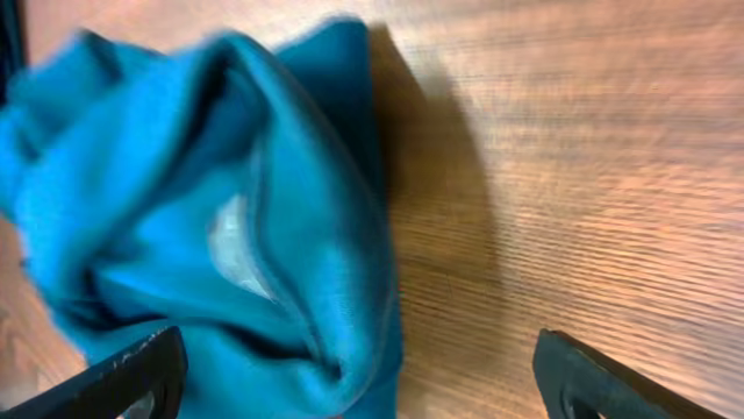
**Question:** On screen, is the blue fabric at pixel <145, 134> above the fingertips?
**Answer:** yes

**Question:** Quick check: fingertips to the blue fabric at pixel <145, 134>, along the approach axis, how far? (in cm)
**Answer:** 7 centimetres

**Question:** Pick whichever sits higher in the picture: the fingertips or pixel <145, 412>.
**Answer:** the fingertips

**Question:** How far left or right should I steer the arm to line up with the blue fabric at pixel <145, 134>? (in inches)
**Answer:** 3 inches left

